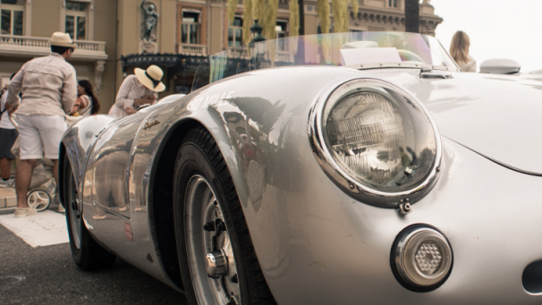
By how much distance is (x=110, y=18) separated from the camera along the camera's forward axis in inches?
1317

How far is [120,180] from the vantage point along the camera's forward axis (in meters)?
2.44

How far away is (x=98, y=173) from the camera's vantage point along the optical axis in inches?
109

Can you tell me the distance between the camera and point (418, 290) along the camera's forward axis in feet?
4.23

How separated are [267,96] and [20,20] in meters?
33.0

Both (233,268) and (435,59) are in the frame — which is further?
(435,59)

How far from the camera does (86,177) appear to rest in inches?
119

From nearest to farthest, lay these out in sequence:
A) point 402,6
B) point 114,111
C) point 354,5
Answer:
1. point 114,111
2. point 354,5
3. point 402,6

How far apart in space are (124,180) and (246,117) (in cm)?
90

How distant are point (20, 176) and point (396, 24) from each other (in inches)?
1442

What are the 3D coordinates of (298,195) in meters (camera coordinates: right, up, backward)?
(0.06, -0.09, -1.40)

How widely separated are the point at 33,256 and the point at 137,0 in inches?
1187

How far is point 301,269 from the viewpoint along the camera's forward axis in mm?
1394

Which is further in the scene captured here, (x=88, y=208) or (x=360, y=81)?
(x=88, y=208)

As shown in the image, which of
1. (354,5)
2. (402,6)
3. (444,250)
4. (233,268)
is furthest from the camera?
(402,6)

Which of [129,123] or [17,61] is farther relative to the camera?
[17,61]

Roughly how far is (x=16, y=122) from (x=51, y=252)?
7.52ft

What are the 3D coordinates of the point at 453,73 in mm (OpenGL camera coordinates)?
(721, 311, -2469)

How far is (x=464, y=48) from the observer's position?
4736mm

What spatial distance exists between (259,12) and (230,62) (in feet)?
67.1

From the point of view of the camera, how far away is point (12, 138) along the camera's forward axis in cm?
960

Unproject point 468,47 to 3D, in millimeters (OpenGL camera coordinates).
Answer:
(1502, 800, -4754)

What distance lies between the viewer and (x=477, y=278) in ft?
4.29
